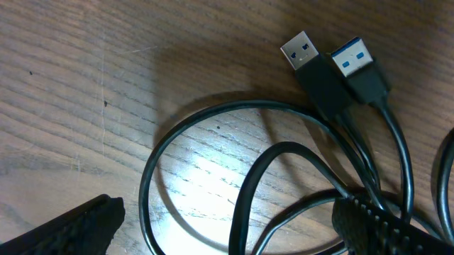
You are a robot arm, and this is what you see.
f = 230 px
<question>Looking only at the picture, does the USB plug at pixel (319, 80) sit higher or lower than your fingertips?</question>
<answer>higher</answer>
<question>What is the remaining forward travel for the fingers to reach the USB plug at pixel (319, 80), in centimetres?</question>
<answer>about 2.9 cm</answer>
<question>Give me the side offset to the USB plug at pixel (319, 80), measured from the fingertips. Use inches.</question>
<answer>right 1.6 in</answer>
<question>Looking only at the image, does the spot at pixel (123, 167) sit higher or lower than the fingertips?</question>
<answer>higher</answer>
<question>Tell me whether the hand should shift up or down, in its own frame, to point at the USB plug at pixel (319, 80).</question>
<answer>up</answer>
